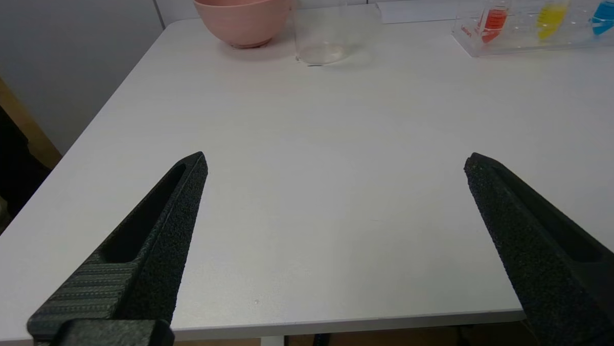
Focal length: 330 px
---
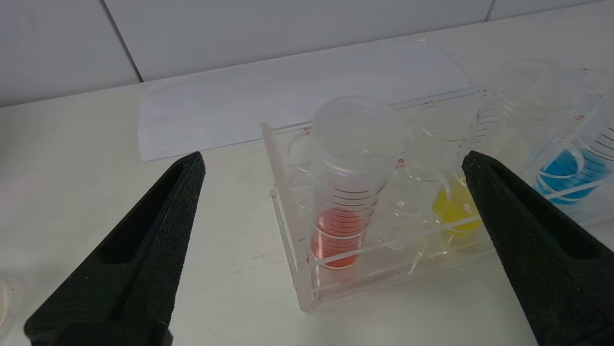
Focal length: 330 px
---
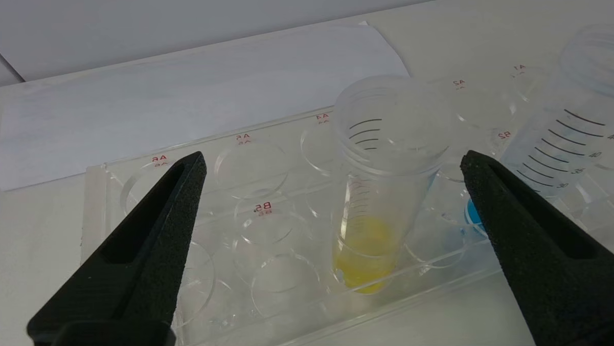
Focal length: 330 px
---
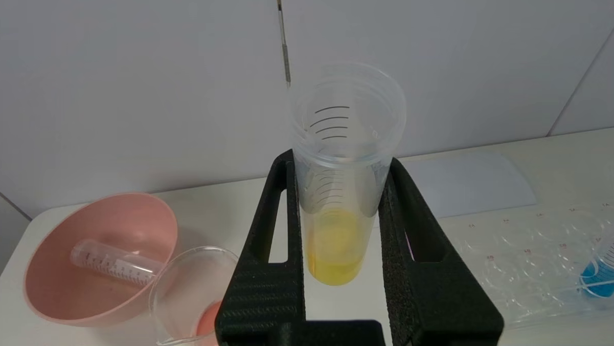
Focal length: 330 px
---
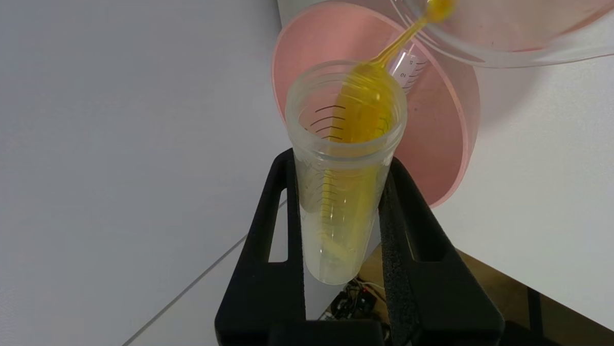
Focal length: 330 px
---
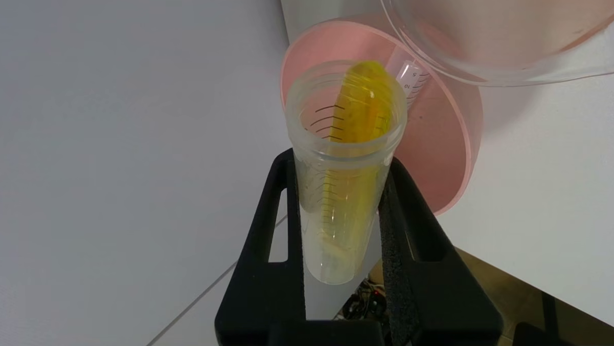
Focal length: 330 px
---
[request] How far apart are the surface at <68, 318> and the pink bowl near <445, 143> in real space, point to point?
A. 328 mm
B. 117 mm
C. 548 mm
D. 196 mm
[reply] A
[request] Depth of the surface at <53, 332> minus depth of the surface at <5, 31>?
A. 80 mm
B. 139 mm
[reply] A
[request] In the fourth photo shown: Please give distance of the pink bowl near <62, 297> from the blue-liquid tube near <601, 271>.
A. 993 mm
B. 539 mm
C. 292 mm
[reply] B
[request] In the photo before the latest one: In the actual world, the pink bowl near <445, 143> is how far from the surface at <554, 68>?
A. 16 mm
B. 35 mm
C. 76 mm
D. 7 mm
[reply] C
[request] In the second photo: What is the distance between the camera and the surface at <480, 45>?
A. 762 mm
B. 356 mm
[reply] B
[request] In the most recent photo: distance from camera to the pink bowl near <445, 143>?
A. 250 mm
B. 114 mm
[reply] A
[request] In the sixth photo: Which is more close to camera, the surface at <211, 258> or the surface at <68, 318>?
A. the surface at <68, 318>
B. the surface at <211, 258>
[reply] A
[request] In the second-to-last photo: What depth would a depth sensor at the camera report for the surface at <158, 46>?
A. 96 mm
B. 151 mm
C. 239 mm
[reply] C
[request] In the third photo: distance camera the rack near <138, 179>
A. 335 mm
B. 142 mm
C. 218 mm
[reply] C
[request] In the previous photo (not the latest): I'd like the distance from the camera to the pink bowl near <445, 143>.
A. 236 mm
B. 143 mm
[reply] A
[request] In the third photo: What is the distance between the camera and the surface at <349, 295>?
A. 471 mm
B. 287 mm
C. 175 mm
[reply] C
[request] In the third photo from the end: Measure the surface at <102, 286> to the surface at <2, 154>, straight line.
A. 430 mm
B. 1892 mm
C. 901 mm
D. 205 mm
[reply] D
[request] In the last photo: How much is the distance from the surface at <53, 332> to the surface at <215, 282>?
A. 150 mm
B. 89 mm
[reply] A
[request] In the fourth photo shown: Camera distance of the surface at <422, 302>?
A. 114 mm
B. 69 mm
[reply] B
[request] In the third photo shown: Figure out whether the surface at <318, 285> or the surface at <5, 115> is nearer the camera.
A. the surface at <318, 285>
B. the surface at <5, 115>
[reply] A
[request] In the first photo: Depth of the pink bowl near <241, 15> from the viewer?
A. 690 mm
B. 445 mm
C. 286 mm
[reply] B
